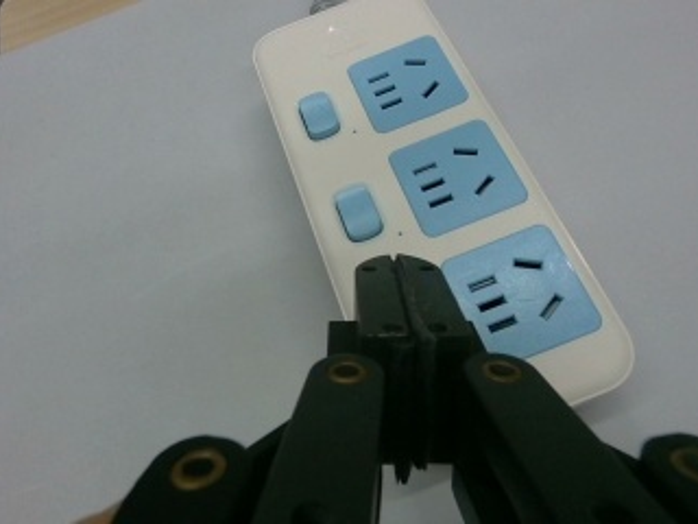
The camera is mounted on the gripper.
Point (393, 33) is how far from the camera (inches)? ~6.9in
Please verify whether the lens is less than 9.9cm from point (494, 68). no
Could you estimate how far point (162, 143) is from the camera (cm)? ~21.5cm
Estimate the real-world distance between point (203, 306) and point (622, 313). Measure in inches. ~5.8in
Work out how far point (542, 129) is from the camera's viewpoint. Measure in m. ~0.184m
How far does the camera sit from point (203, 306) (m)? ~0.180m
